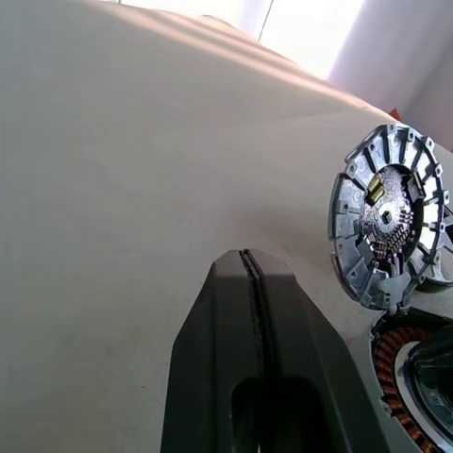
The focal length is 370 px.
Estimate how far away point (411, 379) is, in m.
0.17
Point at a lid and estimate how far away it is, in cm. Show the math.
Location: (389, 197)
Endpoints: (368, 307), (406, 125)
Size in pixels = √((406 - 368)² + (307 - 125)²) = 186 px
Physical size ≈ 9.4 cm
Distance from the camera = focal length · physical size / size in pixels = 370 · 9.4 / 186 = 18.7 cm
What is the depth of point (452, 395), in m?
0.17
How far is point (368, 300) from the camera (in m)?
0.18
